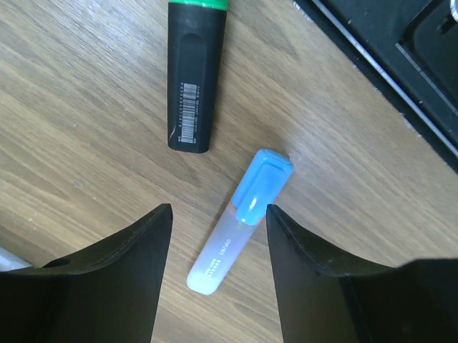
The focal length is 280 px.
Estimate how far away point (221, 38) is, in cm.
13.5
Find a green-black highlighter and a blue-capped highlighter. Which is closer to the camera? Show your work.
Green-black highlighter: pixel (196, 21), depth ≈ 12.7 cm
Blue-capped highlighter: pixel (269, 171), depth ≈ 15.8 cm
Depths: 12.7 < 15.8
Answer: green-black highlighter
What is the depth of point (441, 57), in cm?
14.1
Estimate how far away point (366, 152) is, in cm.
16.7
